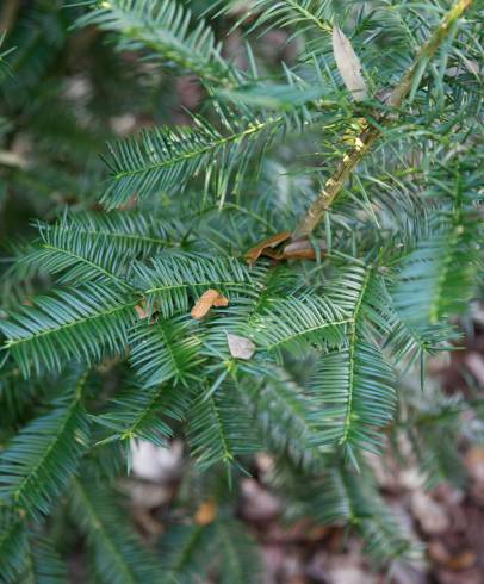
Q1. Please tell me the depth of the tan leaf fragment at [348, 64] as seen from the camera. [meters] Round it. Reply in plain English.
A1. The tan leaf fragment at [348, 64] is at a depth of 0.75 meters.

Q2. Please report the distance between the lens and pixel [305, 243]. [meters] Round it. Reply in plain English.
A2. The estimated depth of pixel [305, 243] from the camera is 0.86 meters.

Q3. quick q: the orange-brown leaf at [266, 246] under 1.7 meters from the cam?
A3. yes

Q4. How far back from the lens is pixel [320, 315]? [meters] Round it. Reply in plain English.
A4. The depth of pixel [320, 315] is 0.76 meters.

